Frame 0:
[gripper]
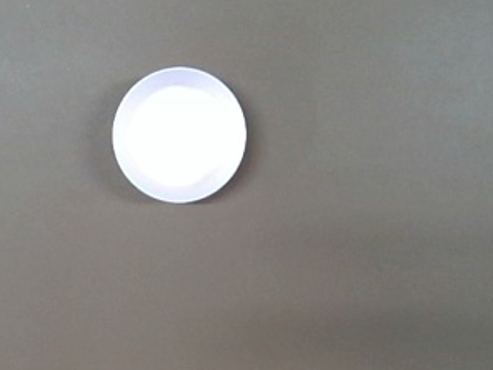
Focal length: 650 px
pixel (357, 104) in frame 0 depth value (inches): 25.4
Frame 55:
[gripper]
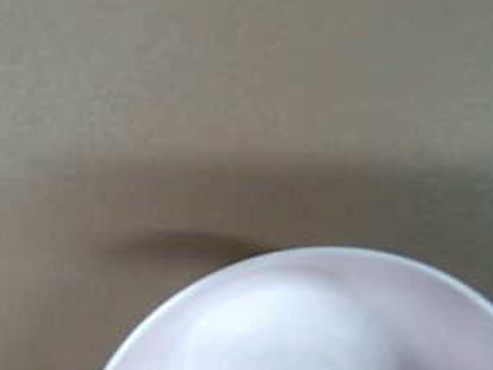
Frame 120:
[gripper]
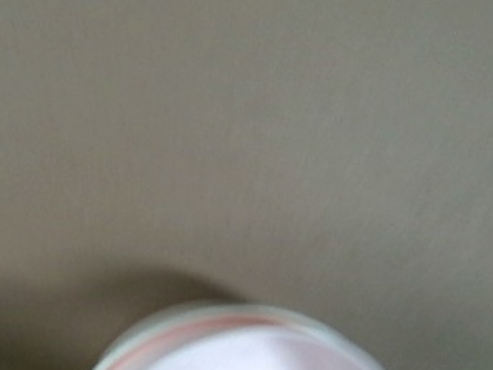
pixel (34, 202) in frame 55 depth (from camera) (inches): 7.3
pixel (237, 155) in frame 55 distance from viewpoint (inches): 7.5
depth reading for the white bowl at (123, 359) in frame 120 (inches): 8.2
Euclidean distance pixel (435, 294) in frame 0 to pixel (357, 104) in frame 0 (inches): 8.1
